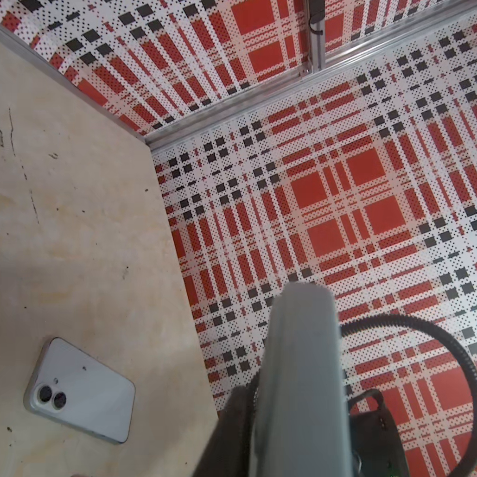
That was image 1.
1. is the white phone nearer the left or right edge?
Left.
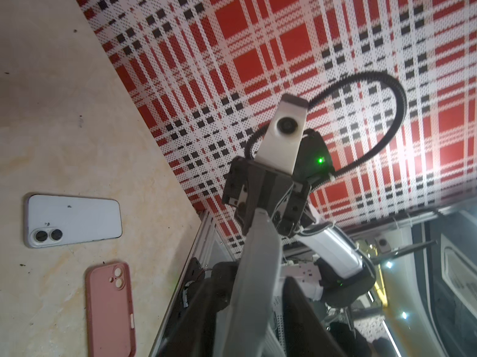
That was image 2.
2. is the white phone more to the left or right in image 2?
Left.
